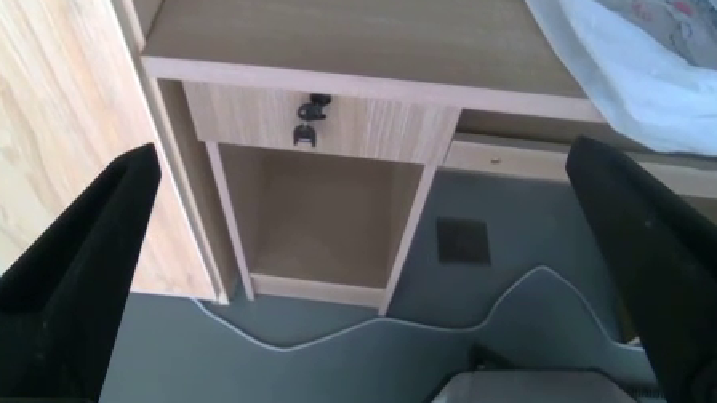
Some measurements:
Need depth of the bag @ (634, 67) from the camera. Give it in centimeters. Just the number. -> 44.4
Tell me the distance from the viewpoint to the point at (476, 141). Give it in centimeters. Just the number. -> 56.4
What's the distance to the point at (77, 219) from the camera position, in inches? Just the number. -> 3.8
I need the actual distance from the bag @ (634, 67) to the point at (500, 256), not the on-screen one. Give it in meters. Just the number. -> 0.726
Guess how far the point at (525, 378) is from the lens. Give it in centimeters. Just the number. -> 94.0
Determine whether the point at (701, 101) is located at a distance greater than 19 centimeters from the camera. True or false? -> true
